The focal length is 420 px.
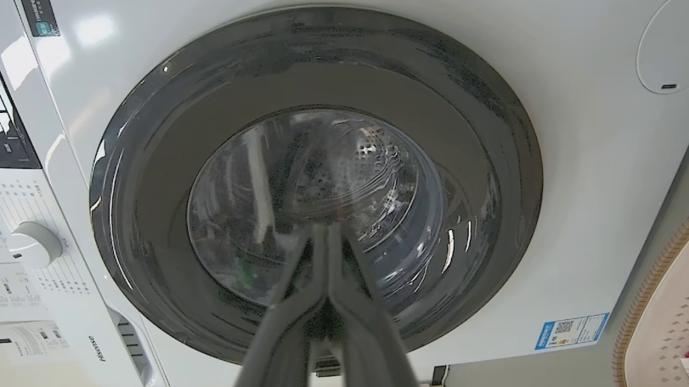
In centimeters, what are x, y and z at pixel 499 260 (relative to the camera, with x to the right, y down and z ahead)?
(18.6, 8.0, 51.8)

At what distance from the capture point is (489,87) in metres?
0.382

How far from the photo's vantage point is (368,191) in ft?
1.715

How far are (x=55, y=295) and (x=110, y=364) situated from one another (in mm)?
158

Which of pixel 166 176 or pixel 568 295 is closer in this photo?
pixel 166 176

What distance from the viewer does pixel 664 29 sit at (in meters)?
0.402

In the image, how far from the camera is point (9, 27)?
1.135ft

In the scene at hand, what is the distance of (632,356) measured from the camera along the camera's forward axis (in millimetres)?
485

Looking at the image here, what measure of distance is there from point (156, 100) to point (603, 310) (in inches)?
27.02

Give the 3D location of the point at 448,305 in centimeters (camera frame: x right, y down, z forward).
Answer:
(13.2, 14.4, 55.5)

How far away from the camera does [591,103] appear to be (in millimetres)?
441

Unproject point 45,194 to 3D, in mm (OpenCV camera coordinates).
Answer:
(-340, 2, 451)

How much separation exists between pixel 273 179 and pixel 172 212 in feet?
0.396

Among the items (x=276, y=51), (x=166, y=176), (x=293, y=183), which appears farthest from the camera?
(x=293, y=183)

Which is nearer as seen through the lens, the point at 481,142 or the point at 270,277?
the point at 481,142

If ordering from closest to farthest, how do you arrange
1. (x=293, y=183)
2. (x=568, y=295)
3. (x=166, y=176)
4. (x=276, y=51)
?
(x=276, y=51)
(x=166, y=176)
(x=293, y=183)
(x=568, y=295)

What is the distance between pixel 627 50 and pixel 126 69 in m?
0.490

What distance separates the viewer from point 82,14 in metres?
0.346

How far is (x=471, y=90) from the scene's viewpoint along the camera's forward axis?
1.255 feet

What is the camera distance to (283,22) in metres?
0.327

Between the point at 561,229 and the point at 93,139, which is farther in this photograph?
the point at 561,229

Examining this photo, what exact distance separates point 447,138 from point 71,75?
0.371 metres

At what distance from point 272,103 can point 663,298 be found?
447 mm
